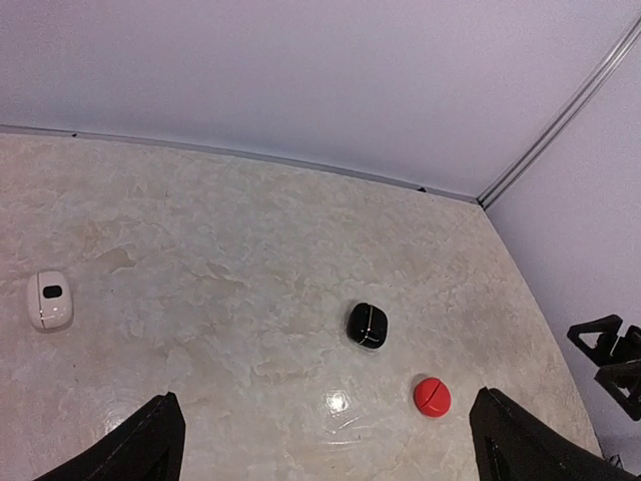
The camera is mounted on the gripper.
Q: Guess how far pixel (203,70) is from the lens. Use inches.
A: 16.4
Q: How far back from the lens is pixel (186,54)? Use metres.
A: 0.391
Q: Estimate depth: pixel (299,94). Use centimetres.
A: 49.6
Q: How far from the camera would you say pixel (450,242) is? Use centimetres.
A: 64.0
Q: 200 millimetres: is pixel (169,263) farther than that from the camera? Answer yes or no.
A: yes
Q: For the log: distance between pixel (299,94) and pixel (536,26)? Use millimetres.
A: 446
